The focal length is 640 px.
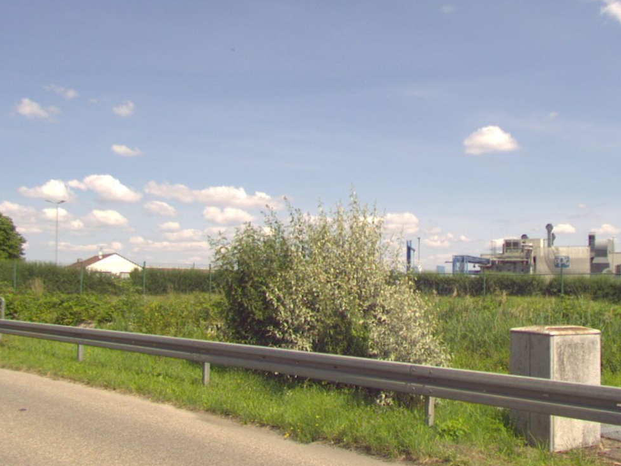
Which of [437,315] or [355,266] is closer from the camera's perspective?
[437,315]

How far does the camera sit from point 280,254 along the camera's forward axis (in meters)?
10.2

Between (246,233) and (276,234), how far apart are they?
59cm

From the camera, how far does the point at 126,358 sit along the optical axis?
39.1 feet

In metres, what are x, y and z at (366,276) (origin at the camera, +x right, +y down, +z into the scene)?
(0.83, 0.62, 9.22)

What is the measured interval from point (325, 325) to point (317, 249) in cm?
163

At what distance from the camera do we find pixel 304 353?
25.3 ft

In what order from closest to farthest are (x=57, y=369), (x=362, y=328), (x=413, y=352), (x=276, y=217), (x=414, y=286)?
(x=413, y=352) < (x=362, y=328) < (x=414, y=286) < (x=276, y=217) < (x=57, y=369)

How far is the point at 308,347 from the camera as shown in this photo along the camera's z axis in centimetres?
832

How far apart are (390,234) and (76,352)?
24.7 ft

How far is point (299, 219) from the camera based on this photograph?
392 inches

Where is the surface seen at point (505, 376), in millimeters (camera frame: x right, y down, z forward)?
(3772, 2676, 11927)

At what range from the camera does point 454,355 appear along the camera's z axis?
7.40 meters

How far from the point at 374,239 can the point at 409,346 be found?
1876mm

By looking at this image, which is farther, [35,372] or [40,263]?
[40,263]

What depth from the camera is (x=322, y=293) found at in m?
8.87

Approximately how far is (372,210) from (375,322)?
1901mm

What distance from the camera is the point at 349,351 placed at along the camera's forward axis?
28.2 ft

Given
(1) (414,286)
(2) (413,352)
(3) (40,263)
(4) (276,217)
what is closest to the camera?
(2) (413,352)

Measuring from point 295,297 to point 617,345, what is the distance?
12.8 meters

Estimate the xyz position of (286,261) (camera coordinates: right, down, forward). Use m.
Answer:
(-0.40, 0.48, 11.05)

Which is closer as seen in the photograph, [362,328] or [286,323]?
[362,328]

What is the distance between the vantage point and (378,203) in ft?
31.9
